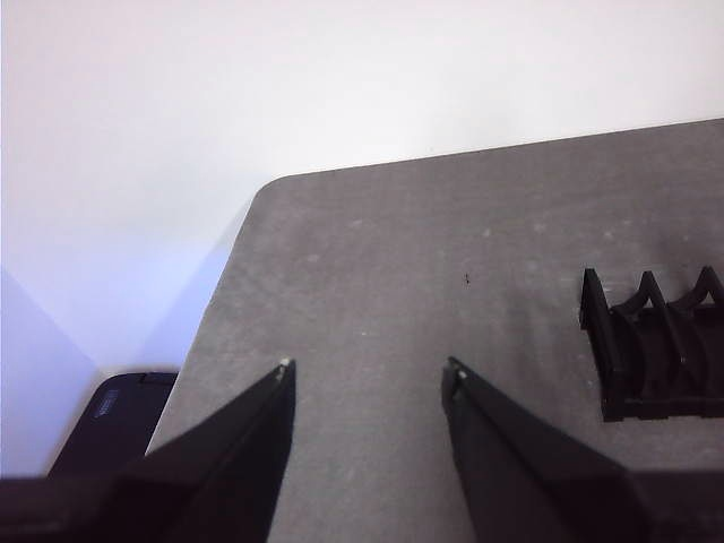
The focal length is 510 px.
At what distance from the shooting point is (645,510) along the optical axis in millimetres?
52

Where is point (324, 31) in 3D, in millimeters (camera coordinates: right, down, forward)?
(-66, -341, 728)

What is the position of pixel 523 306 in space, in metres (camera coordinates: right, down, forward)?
(0.173, 0.038, 0.584)

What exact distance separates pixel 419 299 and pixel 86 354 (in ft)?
3.567

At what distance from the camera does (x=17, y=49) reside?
0.780m

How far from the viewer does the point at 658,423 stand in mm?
459

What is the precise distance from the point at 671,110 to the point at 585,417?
1.745ft

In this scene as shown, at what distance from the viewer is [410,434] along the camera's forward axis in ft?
1.638

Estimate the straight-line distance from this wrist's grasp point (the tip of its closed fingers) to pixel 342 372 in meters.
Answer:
0.446

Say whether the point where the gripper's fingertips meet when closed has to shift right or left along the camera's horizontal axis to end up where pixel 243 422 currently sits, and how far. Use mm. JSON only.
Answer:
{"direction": "left", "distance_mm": 23}

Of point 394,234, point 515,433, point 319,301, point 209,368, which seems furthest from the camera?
point 394,234

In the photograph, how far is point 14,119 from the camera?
86.8 centimetres

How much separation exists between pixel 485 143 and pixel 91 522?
0.839 metres

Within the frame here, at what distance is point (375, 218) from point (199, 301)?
22.26 inches

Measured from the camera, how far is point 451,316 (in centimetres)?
59.5

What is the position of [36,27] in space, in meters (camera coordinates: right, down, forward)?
(-0.491, -0.360, 0.754)

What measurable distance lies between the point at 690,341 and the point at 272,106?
2.140 feet

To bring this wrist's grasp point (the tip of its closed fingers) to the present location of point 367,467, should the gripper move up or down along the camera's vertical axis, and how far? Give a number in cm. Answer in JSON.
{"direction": "down", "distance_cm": 15.7}

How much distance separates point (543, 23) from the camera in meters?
0.694

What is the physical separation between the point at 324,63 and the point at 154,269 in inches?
23.06

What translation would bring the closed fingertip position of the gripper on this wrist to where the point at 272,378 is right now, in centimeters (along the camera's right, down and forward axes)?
(-2.2, -0.3, -1.8)

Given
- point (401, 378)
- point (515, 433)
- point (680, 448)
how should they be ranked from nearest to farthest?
point (515, 433), point (680, 448), point (401, 378)

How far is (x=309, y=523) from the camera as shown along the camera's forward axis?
0.460 metres

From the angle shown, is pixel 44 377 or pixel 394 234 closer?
pixel 394 234

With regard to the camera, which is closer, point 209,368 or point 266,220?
point 209,368

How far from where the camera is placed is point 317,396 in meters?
0.554

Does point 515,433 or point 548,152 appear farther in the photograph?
point 548,152
